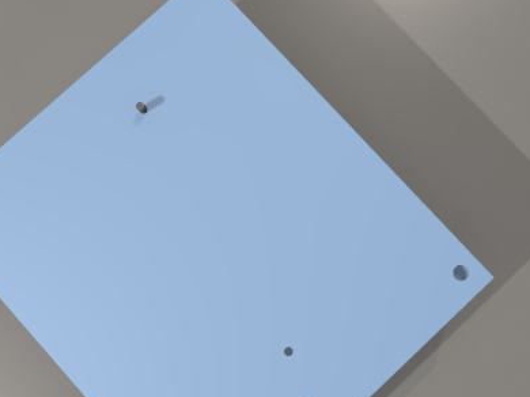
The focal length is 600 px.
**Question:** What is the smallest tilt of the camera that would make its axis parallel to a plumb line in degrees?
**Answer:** 5 degrees

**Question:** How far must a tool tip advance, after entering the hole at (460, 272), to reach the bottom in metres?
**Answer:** 0.005 m

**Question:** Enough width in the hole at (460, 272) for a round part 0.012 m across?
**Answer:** no

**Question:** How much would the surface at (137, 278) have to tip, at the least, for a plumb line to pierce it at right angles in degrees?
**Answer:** 0 degrees

